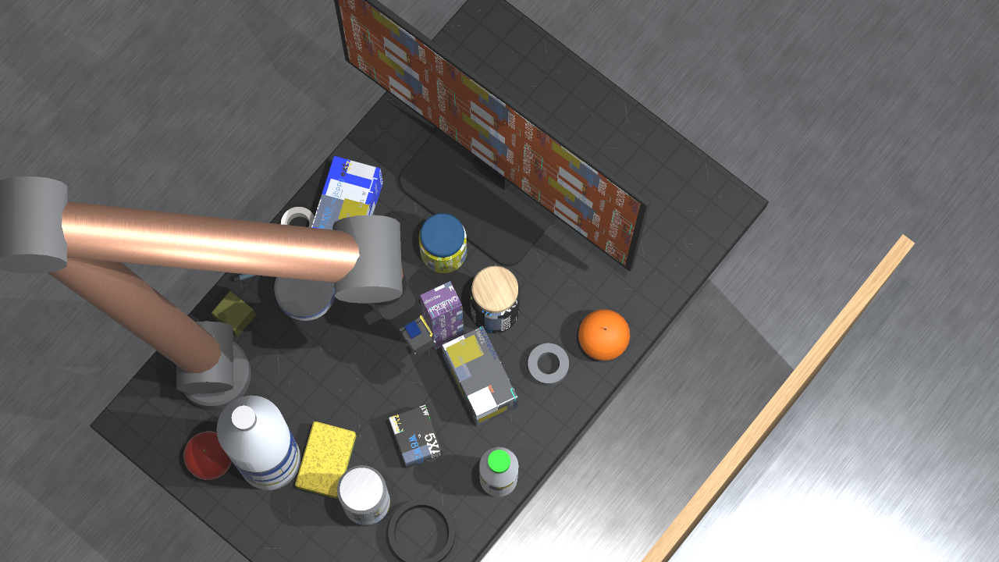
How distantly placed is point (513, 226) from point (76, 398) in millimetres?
1073

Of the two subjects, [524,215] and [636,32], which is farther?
[636,32]

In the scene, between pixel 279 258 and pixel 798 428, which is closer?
pixel 279 258

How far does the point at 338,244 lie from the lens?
2269mm

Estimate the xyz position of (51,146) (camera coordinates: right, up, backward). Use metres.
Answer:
(-0.826, 0.248, -3.717)

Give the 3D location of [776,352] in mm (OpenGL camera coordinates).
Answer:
(498, -128, -3625)

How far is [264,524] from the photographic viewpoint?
9.229 feet

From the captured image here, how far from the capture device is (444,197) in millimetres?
2926

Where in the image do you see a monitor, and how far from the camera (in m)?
[488,148], 2.762 m

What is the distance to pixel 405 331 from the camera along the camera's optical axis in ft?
8.111

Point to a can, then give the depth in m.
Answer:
(364, 495), 2.701 m

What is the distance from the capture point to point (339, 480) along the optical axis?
2.709 m

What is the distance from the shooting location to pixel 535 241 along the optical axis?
2.911 m

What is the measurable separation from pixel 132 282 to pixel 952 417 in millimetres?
1767

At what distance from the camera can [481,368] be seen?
2.796 metres

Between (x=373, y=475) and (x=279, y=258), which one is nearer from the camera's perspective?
(x=279, y=258)

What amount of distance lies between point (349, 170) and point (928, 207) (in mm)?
1297

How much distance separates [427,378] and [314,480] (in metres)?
0.218

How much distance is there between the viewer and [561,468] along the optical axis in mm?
3569
